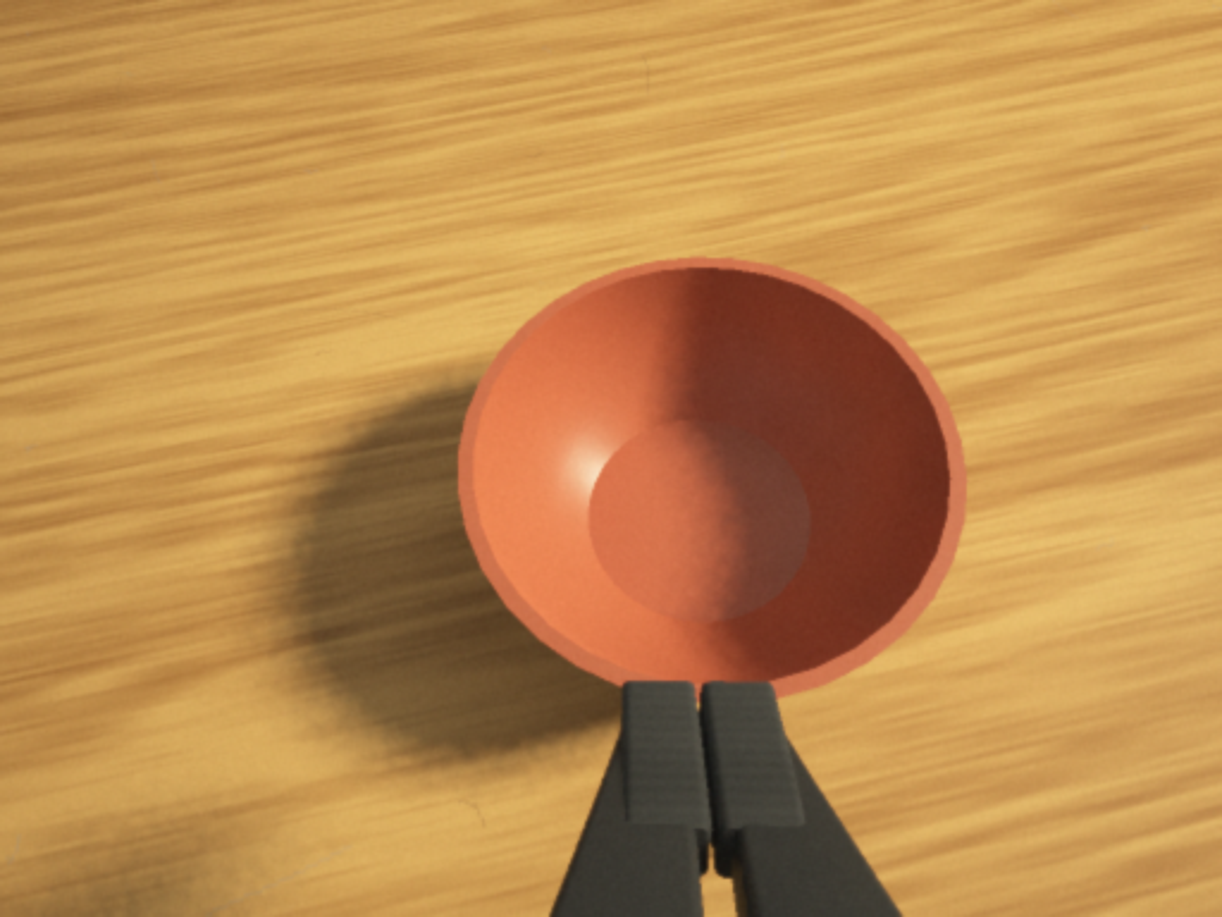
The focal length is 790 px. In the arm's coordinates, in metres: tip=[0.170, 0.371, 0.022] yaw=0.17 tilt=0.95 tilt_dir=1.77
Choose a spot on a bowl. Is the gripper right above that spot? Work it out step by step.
Bowl: at (712, 476)
Spot straight below the gripper: (678, 771)
Offset right in the picture ≈ 0.010 m
Offset up in the picture ≈ 0.063 m
Picture right, in the arm's axes = (cos(yaw), sin(yaw)) = (cos(0.17), sin(0.17)) = (0.986, 0.169)
Picture up, in the arm's axes = (-sin(yaw), cos(yaw)) = (-0.169, 0.986)
Move = offset right * picture right + offset up * picture up = 0.010 * (0.986, 0.169) + 0.063 * (-0.169, 0.986) = (-0.001, 0.064) m
Goal = tip + move = (0.170, 0.371) + (-0.001, 0.064) = (0.169, 0.435) m
Distance to move = sqrt((-0.001)^2 + 0.064^2) = 0.064 m
Lined up (within 0.02 m)? 0.064 >= 0.02, so no
